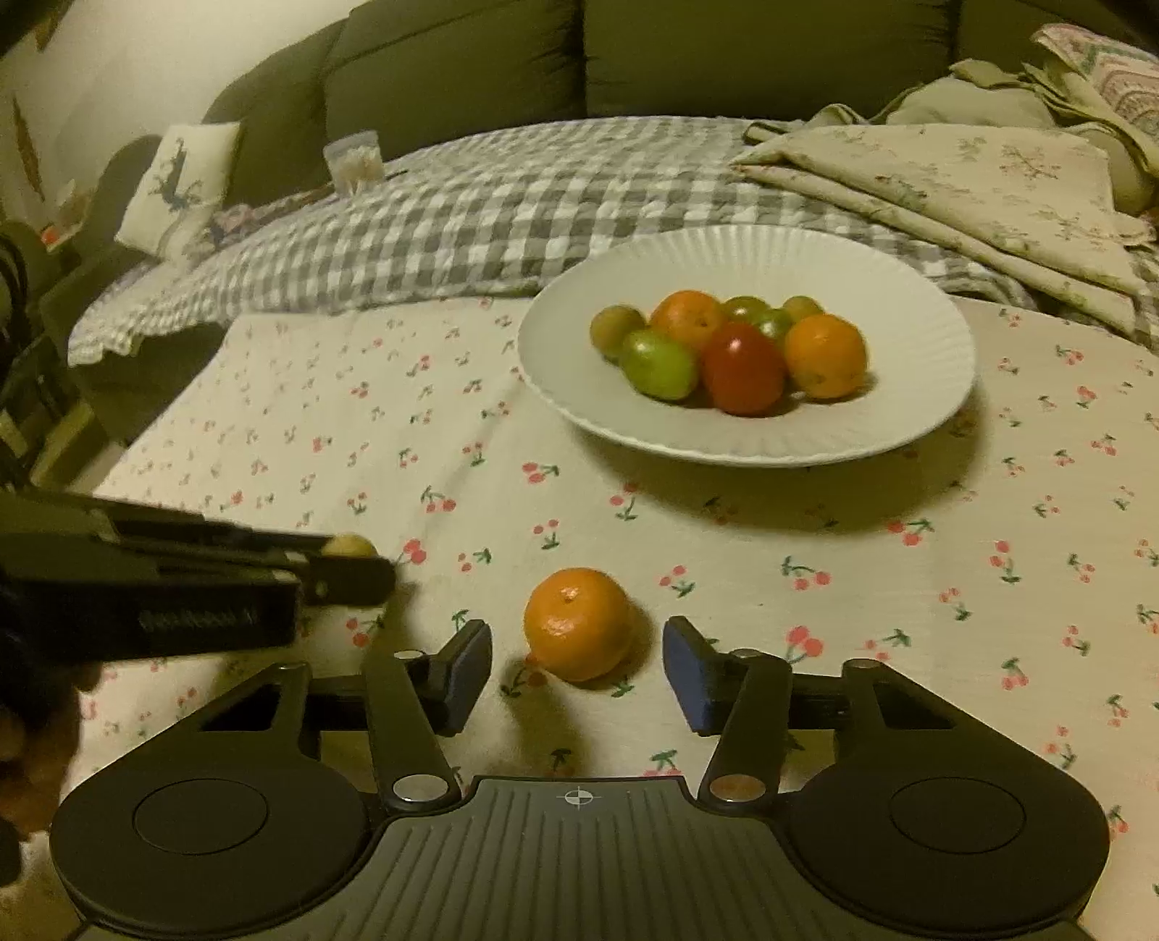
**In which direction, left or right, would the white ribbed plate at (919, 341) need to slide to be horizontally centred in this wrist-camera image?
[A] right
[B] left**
[B]

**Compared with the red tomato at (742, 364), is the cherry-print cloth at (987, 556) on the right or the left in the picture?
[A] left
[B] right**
[B]

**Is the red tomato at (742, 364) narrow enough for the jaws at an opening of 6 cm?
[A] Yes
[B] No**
[A]

